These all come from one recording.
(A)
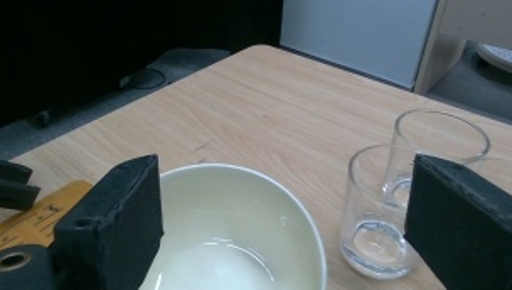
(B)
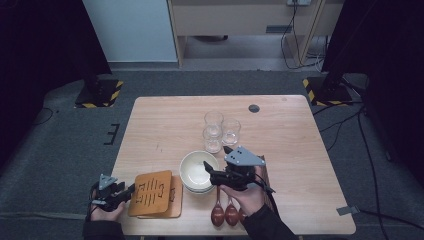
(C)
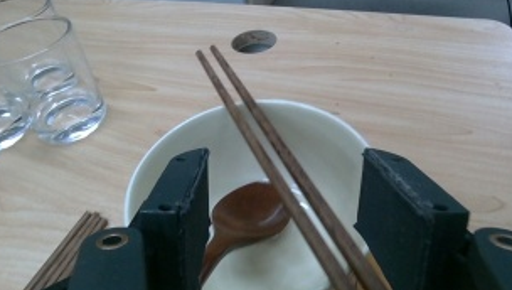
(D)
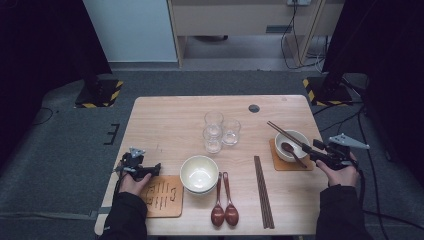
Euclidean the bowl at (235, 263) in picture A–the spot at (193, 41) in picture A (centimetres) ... 167.1
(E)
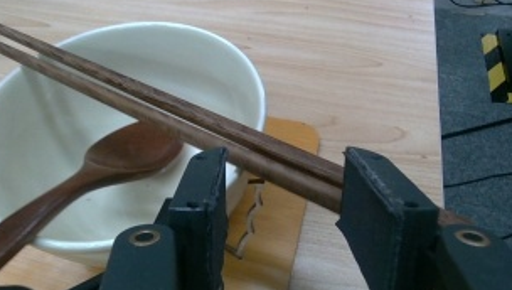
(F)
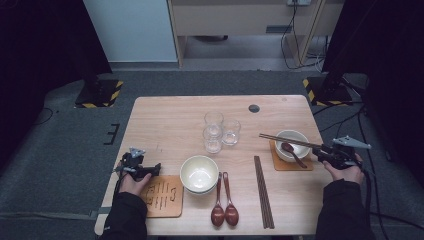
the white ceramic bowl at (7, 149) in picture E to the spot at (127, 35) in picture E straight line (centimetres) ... 7.7
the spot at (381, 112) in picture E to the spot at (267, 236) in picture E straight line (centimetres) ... 11.5
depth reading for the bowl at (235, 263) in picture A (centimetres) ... 22.9
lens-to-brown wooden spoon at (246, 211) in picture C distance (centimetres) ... 20.1
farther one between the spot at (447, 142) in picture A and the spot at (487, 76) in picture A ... spot at (487, 76) in picture A
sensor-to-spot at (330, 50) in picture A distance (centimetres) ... 175.7
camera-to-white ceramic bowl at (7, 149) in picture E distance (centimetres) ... 15.6
